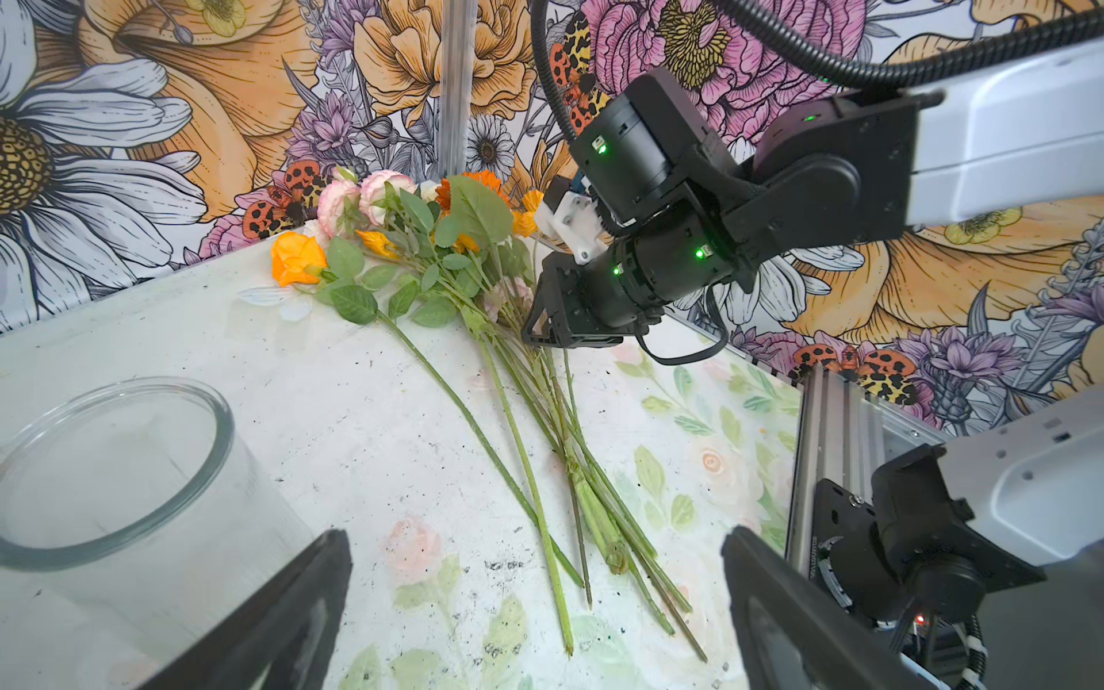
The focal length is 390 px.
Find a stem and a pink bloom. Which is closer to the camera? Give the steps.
Stem: at (515, 490), depth ≈ 36.0 cm
Pink bloom: at (374, 188), depth ≈ 49.1 cm
Depths: 36.0 < 49.1
Closer to the camera: stem
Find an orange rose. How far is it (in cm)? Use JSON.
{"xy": [296, 252], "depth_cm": 45.9}
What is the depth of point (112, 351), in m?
0.38
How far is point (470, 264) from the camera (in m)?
0.48
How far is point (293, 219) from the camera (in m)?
0.58
